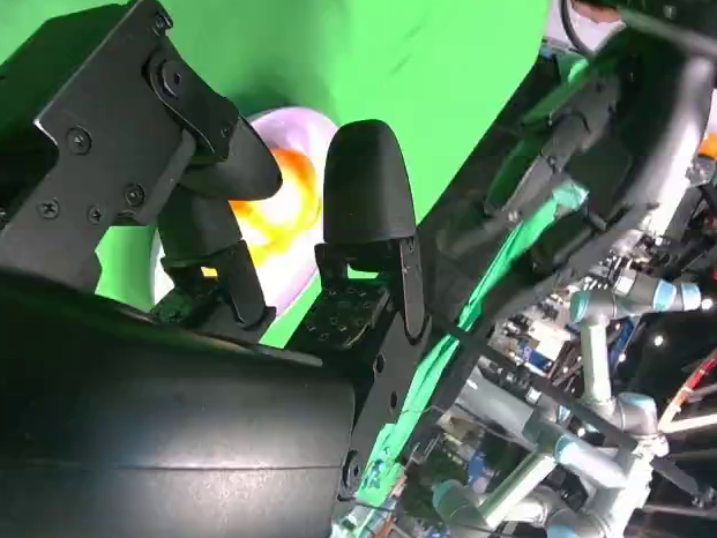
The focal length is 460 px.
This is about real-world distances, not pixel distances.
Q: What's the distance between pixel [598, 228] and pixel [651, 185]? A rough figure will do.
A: Approximately 27 mm
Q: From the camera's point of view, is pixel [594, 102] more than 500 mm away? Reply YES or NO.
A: NO
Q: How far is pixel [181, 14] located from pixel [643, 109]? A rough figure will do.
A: Approximately 201 mm
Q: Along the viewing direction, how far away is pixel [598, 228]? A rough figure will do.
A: Approximately 203 mm
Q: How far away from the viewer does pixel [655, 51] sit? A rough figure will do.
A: Approximately 183 mm
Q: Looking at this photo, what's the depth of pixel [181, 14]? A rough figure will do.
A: Approximately 195 mm
